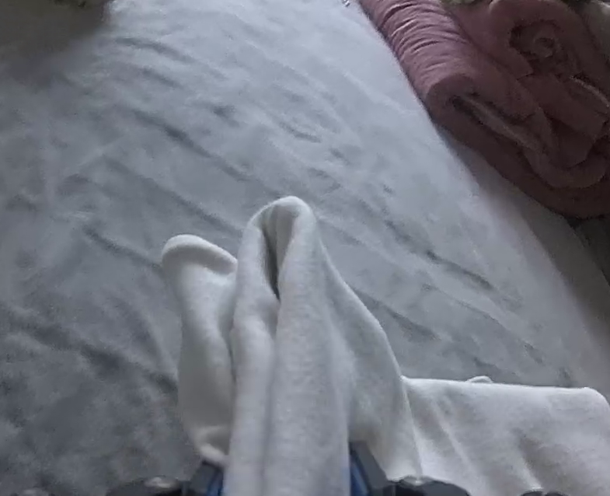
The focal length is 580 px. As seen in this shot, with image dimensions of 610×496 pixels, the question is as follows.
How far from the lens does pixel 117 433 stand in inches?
7.53

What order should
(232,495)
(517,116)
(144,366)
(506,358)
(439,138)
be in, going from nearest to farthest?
(232,495)
(144,366)
(506,358)
(439,138)
(517,116)

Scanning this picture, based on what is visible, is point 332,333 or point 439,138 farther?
point 439,138

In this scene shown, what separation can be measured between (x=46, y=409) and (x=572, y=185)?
3.499 feet

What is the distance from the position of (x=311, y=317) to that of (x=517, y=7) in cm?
90.0

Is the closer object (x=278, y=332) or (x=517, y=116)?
(x=278, y=332)

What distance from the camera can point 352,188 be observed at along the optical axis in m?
0.48

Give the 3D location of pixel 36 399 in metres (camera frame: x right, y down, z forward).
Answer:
(-0.091, 0.049, 0.178)

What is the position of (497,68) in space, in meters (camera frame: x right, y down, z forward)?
(0.323, -0.309, 0.915)

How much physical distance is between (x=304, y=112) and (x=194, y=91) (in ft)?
0.48

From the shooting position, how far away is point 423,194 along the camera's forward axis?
0.59 m

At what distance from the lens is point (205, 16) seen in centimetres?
54.9

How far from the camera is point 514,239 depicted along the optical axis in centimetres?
72.1

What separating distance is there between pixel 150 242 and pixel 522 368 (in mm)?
349

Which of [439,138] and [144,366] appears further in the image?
[439,138]

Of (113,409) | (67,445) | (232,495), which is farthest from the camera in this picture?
(113,409)

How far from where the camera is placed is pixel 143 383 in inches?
8.46

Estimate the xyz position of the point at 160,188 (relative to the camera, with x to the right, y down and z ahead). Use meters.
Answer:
(-0.077, -0.033, 0.307)

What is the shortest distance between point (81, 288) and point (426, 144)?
0.58 meters

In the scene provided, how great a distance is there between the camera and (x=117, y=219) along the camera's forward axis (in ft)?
0.88

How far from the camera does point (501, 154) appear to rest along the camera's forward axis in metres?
0.97

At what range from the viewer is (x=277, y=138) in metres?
0.45

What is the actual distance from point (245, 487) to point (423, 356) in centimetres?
27.1
